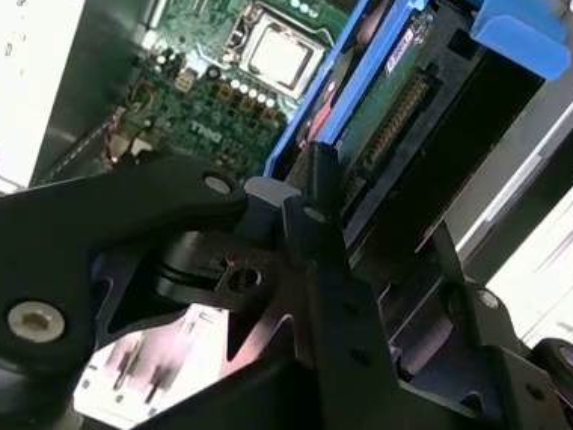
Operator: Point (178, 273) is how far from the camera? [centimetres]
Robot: 10.9 cm from the camera.
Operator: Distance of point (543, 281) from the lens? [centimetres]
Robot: It's 53.0 cm away.
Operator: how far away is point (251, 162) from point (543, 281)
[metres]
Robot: The distance is about 0.285 m.
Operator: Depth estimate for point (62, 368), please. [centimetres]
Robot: Its depth is about 6.8 cm.
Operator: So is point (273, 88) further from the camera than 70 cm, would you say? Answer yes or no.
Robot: No.
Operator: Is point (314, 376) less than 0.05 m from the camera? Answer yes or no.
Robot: No.
